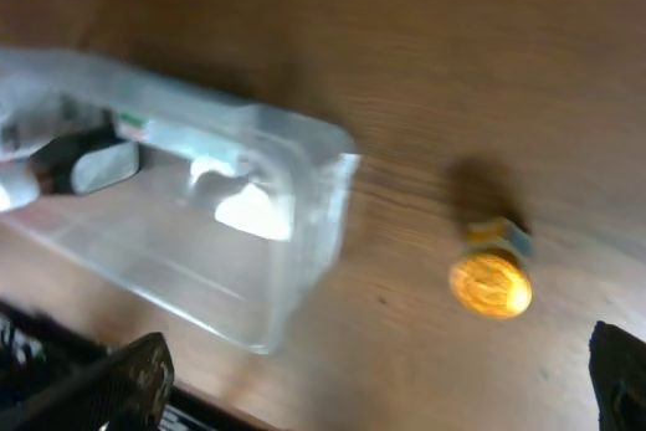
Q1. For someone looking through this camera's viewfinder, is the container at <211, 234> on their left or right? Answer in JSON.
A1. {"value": "left"}

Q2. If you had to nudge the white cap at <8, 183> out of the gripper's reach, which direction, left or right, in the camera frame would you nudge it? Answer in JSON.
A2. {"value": "left"}

